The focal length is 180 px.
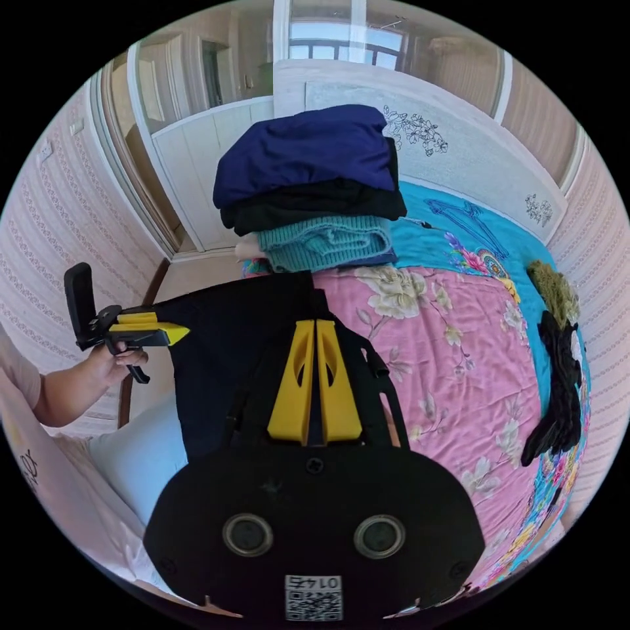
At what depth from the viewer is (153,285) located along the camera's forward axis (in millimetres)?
1036

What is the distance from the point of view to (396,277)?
41.1cm

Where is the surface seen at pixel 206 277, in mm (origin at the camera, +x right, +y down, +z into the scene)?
(-779, -311, 1153)

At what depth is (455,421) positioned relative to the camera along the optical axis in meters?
0.269

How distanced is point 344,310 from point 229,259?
1.189m

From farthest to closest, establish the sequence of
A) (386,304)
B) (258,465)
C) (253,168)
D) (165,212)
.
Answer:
1. (165,212)
2. (386,304)
3. (253,168)
4. (258,465)

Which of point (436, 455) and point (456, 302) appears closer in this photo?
point (436, 455)

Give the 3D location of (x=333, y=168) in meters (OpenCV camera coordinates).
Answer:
(0.025, -0.224, 0.215)

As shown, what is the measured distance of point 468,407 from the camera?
271 mm

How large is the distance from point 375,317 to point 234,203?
1.143 ft

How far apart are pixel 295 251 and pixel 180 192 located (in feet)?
3.309

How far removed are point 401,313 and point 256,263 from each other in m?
0.364

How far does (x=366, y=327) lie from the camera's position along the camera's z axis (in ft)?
1.146

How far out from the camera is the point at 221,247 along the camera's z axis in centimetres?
122.9

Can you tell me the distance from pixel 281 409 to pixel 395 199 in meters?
0.343

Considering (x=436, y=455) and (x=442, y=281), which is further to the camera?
(x=442, y=281)

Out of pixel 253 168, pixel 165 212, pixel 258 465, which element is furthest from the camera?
pixel 165 212

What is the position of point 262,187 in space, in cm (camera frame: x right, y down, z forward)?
(-8.9, -22.1, 25.0)

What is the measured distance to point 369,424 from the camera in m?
0.060

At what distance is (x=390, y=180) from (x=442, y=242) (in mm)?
395

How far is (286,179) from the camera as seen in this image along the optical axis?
9.40 inches

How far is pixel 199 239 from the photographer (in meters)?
1.105

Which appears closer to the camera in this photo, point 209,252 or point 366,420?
point 366,420
